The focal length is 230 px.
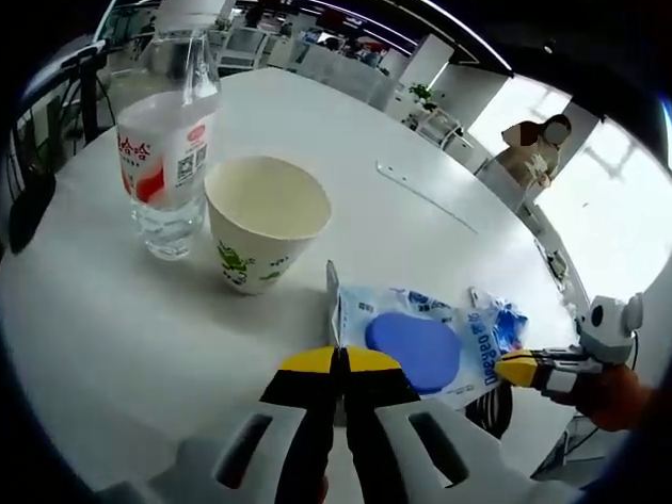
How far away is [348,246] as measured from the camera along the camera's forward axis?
234mm

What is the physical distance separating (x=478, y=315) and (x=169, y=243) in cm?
29.4

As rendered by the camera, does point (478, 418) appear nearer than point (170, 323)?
No

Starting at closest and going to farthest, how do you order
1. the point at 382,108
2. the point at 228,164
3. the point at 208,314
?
the point at 228,164, the point at 208,314, the point at 382,108

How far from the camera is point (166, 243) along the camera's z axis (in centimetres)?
12.3

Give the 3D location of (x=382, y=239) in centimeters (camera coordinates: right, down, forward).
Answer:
(5.6, -1.5, 26.7)

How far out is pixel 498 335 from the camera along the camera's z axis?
0.26m

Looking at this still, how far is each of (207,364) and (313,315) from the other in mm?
89

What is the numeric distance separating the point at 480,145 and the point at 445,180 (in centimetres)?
345.0

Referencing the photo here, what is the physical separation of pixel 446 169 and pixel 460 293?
0.56 meters

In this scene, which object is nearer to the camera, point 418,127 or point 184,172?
point 184,172

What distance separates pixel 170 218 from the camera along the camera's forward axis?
0.11 metres

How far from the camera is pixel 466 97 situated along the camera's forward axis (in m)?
3.27

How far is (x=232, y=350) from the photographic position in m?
0.13

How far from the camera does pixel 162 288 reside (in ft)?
0.41

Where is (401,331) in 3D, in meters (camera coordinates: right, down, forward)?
(0.051, 0.063, 0.164)

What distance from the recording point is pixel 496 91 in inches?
101.77

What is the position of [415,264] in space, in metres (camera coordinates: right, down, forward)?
(0.098, 0.016, 0.266)

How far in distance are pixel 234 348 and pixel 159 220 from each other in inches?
3.75

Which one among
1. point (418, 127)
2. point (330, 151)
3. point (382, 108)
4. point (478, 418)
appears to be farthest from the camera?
point (418, 127)

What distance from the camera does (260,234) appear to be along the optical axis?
96 millimetres

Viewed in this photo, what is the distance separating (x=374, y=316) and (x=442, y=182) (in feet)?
1.66

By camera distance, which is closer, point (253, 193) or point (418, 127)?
point (253, 193)
